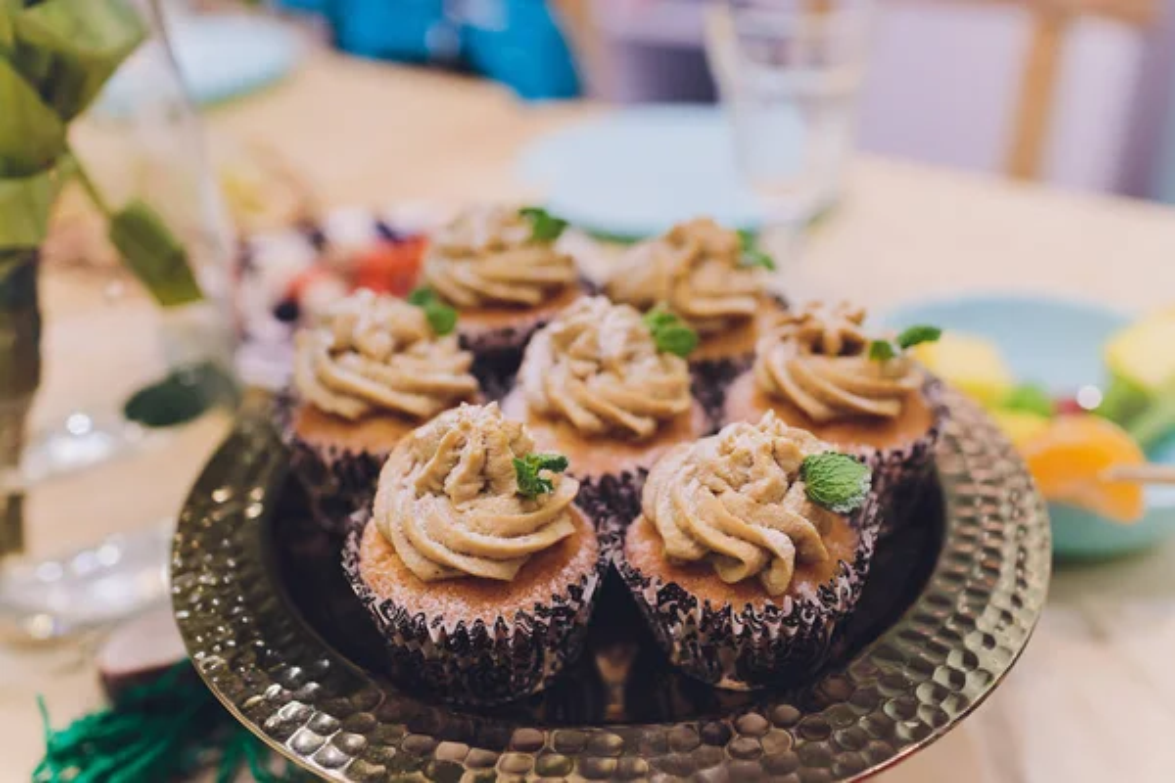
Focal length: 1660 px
Prompt: Please tell me the depth of the point at column 122, row 359 as seen from the camera. Roughly is fine.
Response: The point at column 122, row 359 appears at a camera distance of 593 mm.

Prompt: Is the blue ceramic bowl at pixel column 1058, row 368 further back in the scene than the cupcake at pixel column 476, row 560? Reply YES or NO.
Response: YES

Prompt: Give the 3D distance separating the green mint sprig at pixel column 837, row 480 and the blue ceramic bowl at pixel column 1058, row 368. Roughly is fine.
Response: The green mint sprig at pixel column 837, row 480 and the blue ceramic bowl at pixel column 1058, row 368 sit about 251 mm from each other.

Prompt: In terms of depth, which comes first from the camera: the green mint sprig at pixel column 837, row 480 or the point at column 564, row 384?
Response: Comparing the green mint sprig at pixel column 837, row 480 with the point at column 564, row 384, the nearer to the camera is the green mint sprig at pixel column 837, row 480.

Prompt: what's the real distance the cupcake at pixel column 476, row 560 to the point at column 862, row 243
Roughly is fine.
Response: The direct distance between the cupcake at pixel column 476, row 560 and the point at column 862, row 243 works out to 420 mm.

Prompt: For this image, determine the depth of the cream cheese frosting swirl at pixel column 469, row 498. Roughly is fine.
Response: The distance from the camera to the cream cheese frosting swirl at pixel column 469, row 498 is 458 mm.

Prompt: Looking at this photo, would you say the point at column 862, row 243 is nearer to the camera than the pleated cupcake wrapper at pixel column 747, row 627? Reply YES or NO.
Response: NO

